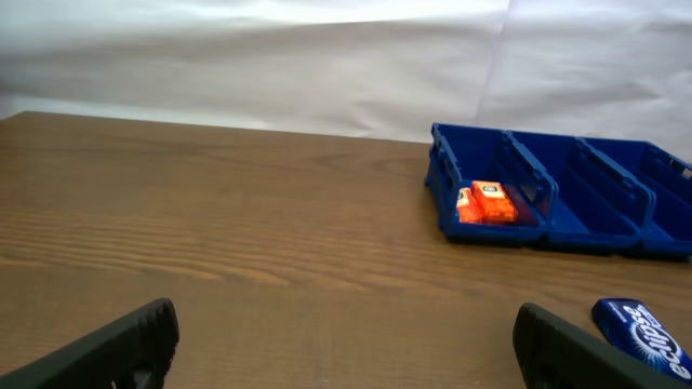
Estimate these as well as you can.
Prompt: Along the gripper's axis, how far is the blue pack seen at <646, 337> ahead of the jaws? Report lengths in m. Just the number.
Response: 0.136

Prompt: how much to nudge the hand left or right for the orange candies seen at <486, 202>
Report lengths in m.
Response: 0.150 right

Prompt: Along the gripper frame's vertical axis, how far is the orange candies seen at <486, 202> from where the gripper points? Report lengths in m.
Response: 0.112 down

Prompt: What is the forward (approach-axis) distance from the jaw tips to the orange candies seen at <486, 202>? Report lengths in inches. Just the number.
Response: 11.6

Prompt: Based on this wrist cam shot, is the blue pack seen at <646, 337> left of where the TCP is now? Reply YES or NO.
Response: NO.

